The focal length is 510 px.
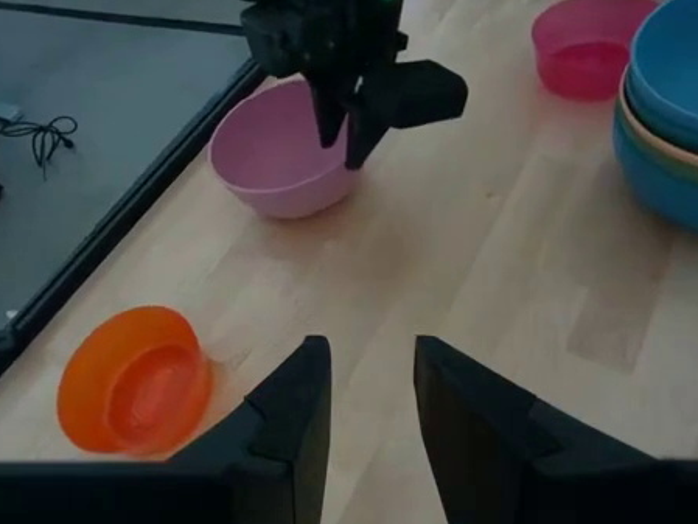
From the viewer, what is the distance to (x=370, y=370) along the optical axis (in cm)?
38.2

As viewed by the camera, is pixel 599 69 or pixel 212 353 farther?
pixel 599 69

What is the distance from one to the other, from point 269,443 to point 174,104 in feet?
7.159

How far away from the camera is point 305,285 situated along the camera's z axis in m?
0.440

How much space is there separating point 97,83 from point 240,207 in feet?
7.098

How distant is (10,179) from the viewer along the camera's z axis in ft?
6.503

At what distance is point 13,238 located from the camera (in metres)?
1.771

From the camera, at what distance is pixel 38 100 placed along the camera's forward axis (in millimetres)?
2295

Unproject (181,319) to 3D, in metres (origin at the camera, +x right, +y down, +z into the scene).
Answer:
(-0.135, 0.046, 0.398)

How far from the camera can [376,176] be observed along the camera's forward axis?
1.628 ft

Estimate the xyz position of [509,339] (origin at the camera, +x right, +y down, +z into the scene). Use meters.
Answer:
(0.117, 0.057, 0.372)

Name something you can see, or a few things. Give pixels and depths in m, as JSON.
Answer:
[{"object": "pink bowl", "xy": [282, 151], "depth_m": 0.505}]

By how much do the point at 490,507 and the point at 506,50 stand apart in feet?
1.904

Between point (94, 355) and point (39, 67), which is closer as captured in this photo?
point (94, 355)

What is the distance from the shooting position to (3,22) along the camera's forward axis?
2891mm

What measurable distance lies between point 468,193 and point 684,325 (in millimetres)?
195

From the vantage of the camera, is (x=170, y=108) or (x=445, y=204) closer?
(x=445, y=204)

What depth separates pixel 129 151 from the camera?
6.277 ft
